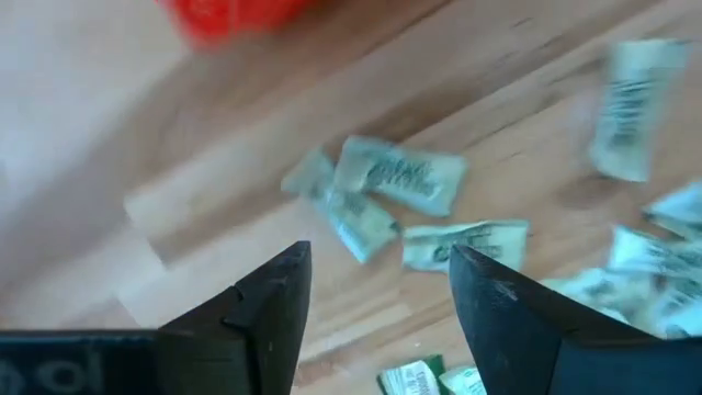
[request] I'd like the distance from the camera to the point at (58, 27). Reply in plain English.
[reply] Roughly 17.7cm from the viewpoint.
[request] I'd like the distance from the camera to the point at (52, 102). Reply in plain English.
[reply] Roughly 18.7cm from the viewpoint.
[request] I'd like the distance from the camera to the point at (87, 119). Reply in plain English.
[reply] Roughly 18.7cm from the viewpoint.
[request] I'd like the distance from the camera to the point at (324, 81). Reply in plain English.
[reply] Roughly 17.2cm from the viewpoint.
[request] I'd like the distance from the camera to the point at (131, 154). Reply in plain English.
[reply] Roughly 19.0cm from the viewpoint.
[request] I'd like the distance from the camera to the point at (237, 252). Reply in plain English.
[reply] Roughly 19.9cm from the viewpoint.
